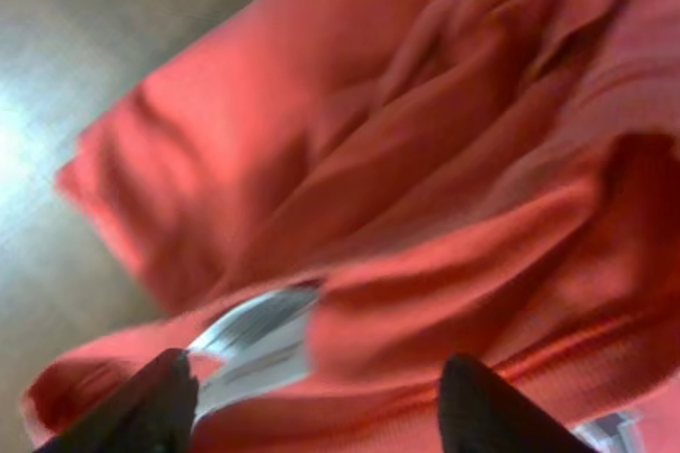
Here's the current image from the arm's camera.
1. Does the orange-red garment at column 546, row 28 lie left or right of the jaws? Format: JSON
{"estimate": "right"}
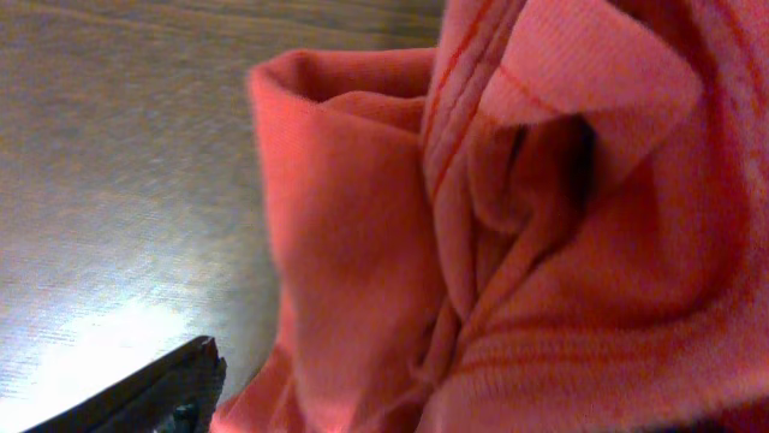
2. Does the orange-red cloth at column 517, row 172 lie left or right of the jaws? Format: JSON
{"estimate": "right"}
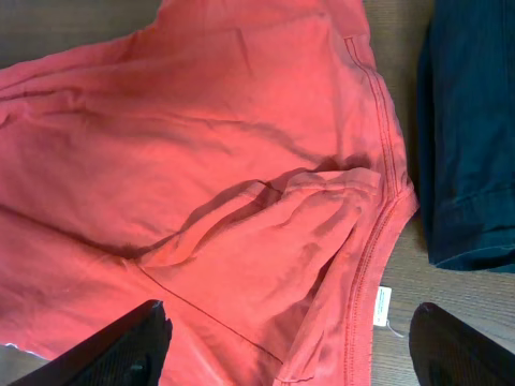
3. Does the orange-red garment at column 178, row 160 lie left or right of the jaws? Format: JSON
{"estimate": "left"}
